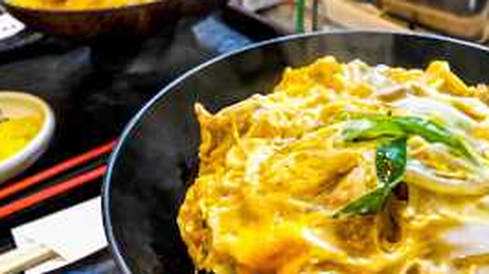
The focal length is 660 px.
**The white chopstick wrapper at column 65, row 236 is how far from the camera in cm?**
26.1

